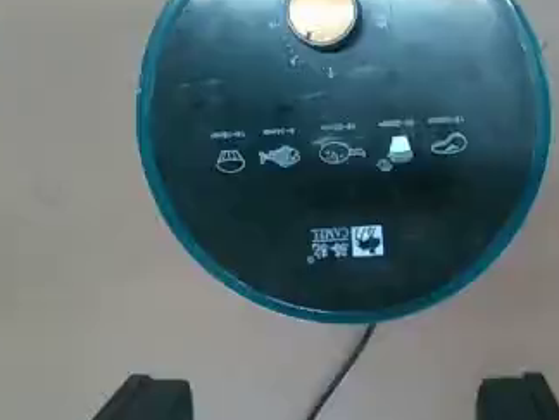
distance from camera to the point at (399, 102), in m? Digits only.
0.324

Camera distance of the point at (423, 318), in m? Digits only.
0.619

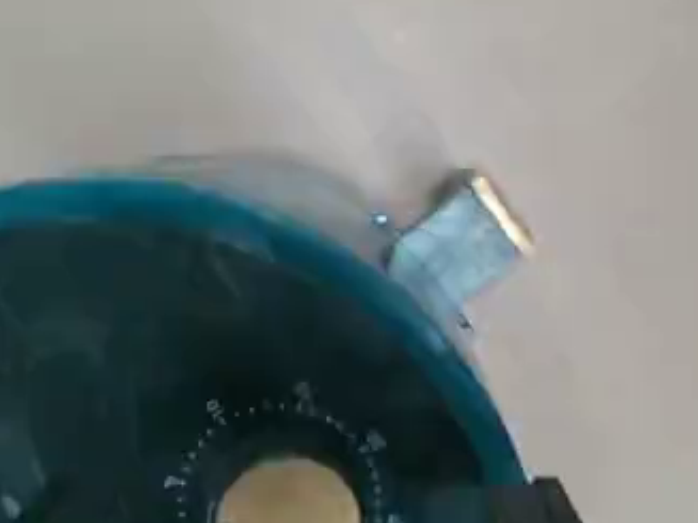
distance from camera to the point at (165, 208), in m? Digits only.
0.189

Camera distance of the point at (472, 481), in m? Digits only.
0.195

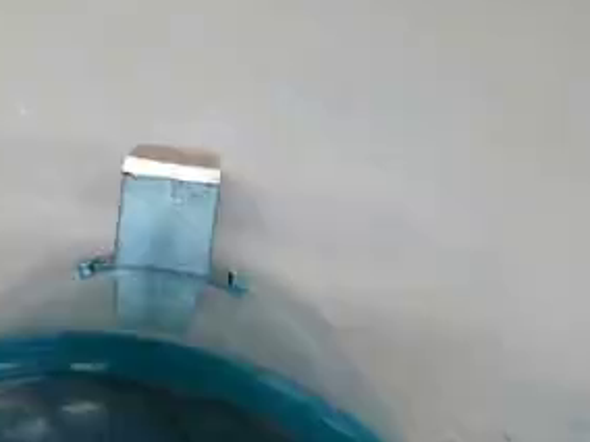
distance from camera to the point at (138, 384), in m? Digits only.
0.160

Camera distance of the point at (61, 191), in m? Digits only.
0.415

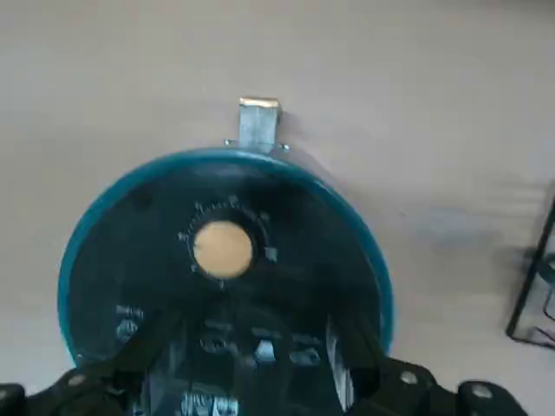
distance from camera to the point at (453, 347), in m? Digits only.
0.481

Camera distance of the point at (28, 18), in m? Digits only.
0.429

